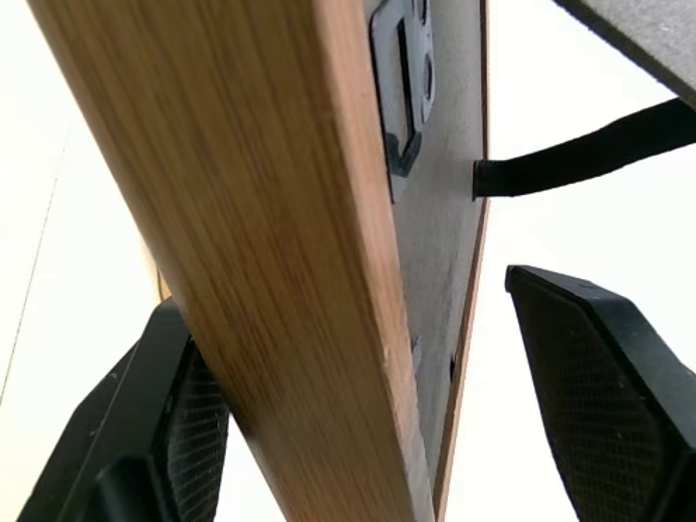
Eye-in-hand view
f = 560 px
Is the spot at (337, 444) less than 10 centimeters from the camera?
yes

How far off is the spot at (647, 397) from whoever took this picture? A rough figure will do.
approx. 6 centimeters

What's the camera's distance to the spot at (615, 435)? A rough figure will do.
approx. 7 centimeters

How far from the camera would you say the spot at (393, 344) is? A rough figure will do.
approx. 6 centimeters

I want to know how far the spot at (337, 444) is from the spot at (159, 330). A rough figure will do.
approx. 3 centimeters

Give the depth of the spot at (674, 441) relative to the camera. A rough figure will do.
approx. 6 centimeters

From this vantage point, how far off is the spot at (580, 456)? A rough figure will do.
approx. 8 centimeters

need distance the spot at (580, 456) to the spot at (647, 397)
A rough figure will do.
approx. 2 centimeters

